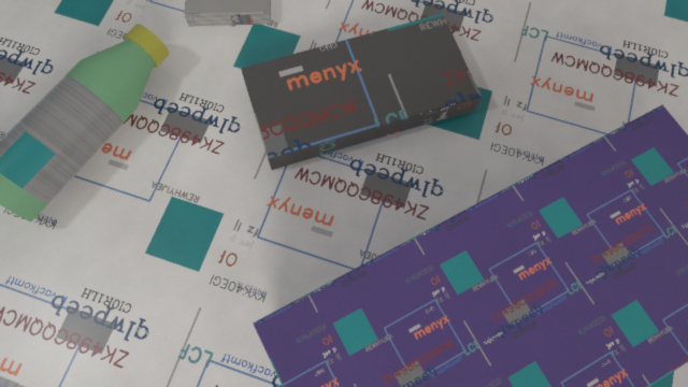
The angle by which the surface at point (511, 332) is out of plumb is 90 degrees.
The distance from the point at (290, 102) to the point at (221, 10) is 10 cm.
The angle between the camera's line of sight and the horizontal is 71 degrees.
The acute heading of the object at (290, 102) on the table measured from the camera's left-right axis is 18 degrees.
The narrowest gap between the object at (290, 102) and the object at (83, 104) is 5 cm.
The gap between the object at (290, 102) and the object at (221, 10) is 5 cm.
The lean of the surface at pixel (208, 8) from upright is 89 degrees.
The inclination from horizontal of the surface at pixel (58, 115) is 15 degrees.
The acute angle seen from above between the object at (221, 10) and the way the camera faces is 87 degrees.
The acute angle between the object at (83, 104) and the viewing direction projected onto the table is 34 degrees.
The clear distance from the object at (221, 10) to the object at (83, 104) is 3 cm.
